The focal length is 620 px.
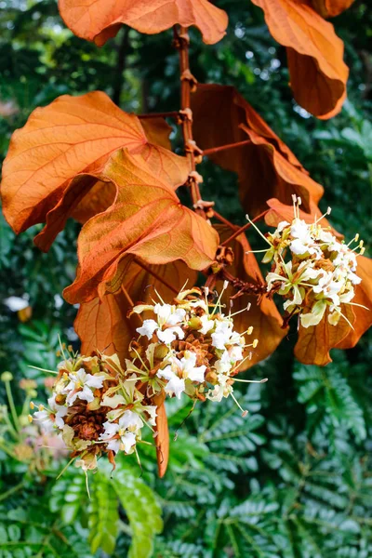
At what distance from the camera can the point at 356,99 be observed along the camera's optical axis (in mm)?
1330

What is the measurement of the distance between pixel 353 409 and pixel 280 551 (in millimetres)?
287

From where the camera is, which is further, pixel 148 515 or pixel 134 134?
pixel 148 515

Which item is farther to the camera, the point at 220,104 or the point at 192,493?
the point at 192,493

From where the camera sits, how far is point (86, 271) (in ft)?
1.48

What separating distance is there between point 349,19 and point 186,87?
2.36 ft

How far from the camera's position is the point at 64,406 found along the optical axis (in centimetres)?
49

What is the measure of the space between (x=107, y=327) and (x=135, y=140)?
7.8 inches

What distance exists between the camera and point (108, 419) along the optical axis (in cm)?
47

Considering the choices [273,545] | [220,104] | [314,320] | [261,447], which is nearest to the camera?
[314,320]

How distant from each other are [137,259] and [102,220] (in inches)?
4.0

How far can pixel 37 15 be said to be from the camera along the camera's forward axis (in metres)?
1.63

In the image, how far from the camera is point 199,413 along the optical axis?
112cm

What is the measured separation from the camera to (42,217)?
0.57 m

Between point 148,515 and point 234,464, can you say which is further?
point 234,464

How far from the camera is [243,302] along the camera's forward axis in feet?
2.22

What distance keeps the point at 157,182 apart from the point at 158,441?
220 mm

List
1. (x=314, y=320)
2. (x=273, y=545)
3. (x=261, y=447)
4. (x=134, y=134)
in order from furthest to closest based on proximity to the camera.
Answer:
(x=261, y=447)
(x=273, y=545)
(x=134, y=134)
(x=314, y=320)

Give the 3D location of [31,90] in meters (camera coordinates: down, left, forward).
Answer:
(-0.34, 0.28, 1.10)

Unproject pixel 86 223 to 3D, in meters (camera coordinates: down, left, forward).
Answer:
(-0.04, 0.07, 0.46)

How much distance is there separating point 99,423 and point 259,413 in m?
0.80

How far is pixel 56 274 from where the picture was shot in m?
1.13

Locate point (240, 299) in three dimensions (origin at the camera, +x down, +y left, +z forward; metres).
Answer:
(0.02, -0.06, 0.68)
